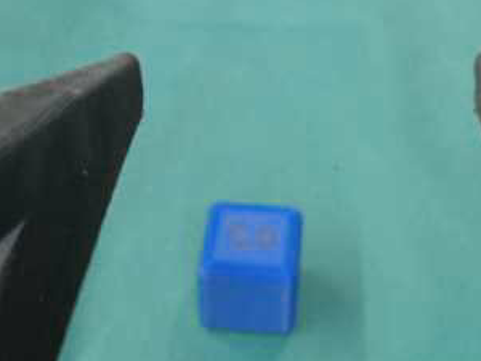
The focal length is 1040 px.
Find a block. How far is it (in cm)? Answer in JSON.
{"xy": [249, 267], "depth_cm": 40.4}
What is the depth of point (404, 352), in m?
0.433
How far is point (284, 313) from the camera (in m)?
0.419
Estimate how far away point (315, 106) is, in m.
0.539
